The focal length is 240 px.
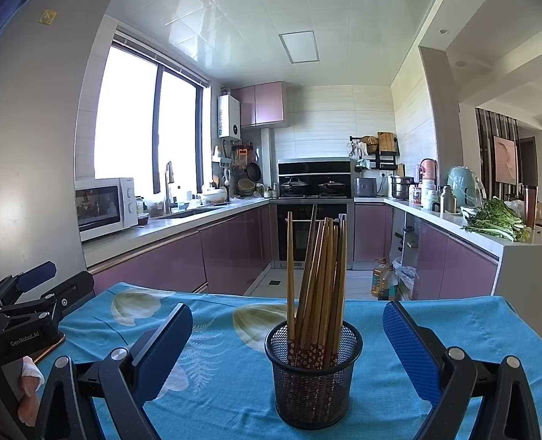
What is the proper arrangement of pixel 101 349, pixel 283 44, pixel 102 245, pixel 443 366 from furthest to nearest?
pixel 283 44, pixel 102 245, pixel 101 349, pixel 443 366

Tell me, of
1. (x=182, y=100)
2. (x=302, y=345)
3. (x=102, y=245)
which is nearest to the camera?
(x=302, y=345)

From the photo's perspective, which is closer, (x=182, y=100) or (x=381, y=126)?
(x=182, y=100)

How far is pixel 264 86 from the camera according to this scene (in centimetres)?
266.8

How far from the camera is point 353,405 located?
7.32 inches

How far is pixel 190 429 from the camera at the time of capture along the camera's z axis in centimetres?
16.2

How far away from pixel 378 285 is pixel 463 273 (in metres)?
1.151

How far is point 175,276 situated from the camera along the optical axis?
1.027m

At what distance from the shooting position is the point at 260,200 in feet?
7.655

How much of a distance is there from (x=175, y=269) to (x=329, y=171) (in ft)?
7.316

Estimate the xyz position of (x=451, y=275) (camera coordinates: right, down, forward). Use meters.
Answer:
(0.761, 0.218, 0.759)

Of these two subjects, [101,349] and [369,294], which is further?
[369,294]

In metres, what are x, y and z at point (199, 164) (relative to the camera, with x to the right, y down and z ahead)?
(-0.796, -0.629, 2.493)

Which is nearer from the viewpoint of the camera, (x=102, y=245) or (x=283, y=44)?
(x=102, y=245)

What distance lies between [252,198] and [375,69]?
83.21 inches

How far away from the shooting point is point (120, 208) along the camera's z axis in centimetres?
91.9

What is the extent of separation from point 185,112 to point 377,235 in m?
2.423

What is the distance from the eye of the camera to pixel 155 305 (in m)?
0.429

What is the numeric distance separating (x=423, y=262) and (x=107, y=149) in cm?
216.2

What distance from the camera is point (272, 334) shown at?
0.207 m

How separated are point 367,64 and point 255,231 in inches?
86.36

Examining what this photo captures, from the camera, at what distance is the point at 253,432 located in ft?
0.539

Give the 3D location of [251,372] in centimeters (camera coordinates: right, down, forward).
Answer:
(-2.9, 19.8, 26.2)
